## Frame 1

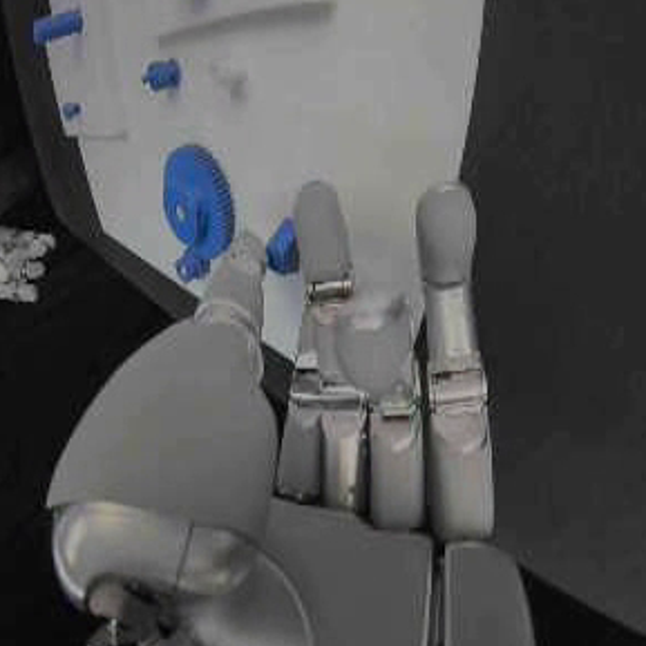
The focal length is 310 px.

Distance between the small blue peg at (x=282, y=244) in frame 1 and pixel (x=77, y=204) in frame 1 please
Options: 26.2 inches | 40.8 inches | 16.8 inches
16.8 inches
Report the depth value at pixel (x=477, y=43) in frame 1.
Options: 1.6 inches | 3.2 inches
3.2 inches
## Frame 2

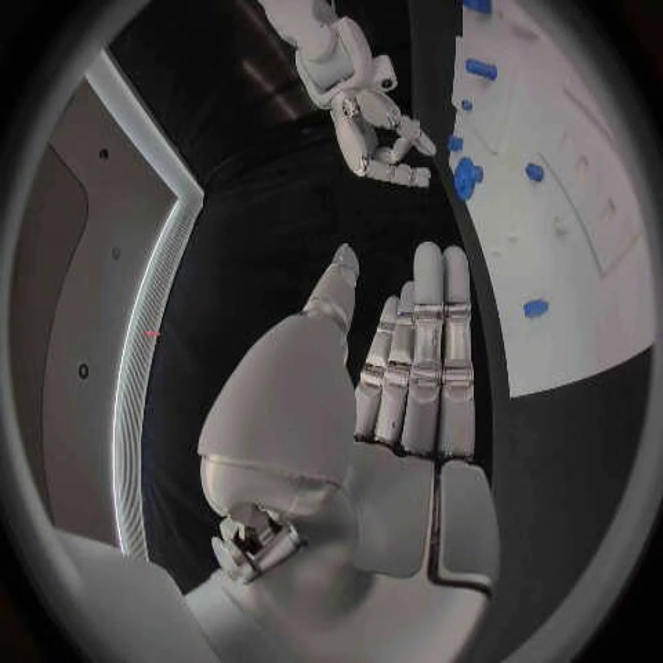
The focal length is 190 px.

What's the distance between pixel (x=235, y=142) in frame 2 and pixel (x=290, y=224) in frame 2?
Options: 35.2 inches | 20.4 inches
35.2 inches
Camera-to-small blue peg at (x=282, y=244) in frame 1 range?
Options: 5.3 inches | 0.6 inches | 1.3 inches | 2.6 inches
5.3 inches
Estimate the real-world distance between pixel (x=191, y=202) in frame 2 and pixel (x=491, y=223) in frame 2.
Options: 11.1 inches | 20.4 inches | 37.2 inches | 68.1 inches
68.1 inches
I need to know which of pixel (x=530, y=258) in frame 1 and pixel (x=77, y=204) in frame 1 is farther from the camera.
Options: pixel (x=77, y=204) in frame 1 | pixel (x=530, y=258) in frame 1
pixel (x=77, y=204) in frame 1
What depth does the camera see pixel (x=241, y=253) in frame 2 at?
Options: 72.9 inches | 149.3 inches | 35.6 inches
35.6 inches
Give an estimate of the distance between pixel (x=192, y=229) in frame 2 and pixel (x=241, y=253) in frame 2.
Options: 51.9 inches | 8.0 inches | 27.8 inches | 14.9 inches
27.8 inches
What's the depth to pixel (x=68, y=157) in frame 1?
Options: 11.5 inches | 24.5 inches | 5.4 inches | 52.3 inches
11.5 inches
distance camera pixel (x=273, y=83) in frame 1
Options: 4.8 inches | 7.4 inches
4.8 inches
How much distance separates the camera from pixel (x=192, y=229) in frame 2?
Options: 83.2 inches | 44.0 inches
44.0 inches
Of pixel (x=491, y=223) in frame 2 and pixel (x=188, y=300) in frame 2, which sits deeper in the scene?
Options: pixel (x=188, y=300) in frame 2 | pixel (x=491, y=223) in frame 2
pixel (x=188, y=300) in frame 2
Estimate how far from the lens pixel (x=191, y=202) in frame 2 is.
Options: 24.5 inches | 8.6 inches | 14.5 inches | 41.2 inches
41.2 inches
